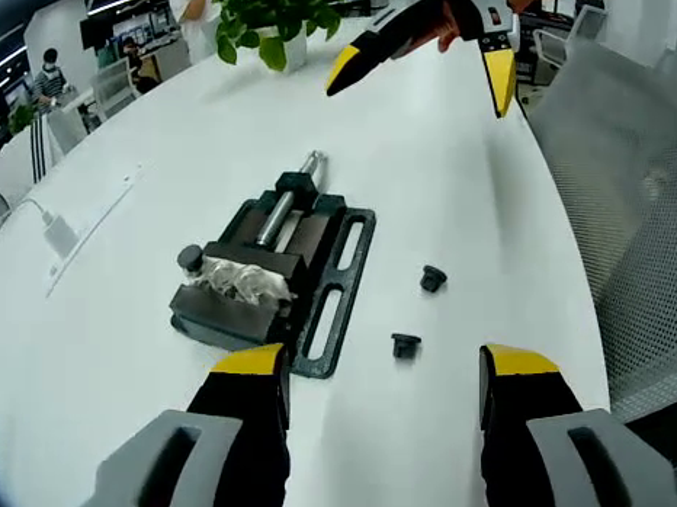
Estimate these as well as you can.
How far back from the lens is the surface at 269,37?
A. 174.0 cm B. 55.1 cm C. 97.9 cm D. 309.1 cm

B

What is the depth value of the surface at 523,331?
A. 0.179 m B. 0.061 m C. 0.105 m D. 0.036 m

A

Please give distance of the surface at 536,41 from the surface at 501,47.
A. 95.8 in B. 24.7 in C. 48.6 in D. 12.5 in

A

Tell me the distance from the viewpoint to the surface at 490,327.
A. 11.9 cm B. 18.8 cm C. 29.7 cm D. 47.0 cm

B

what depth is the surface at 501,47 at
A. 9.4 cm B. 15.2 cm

B

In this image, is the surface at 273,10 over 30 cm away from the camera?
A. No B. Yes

B

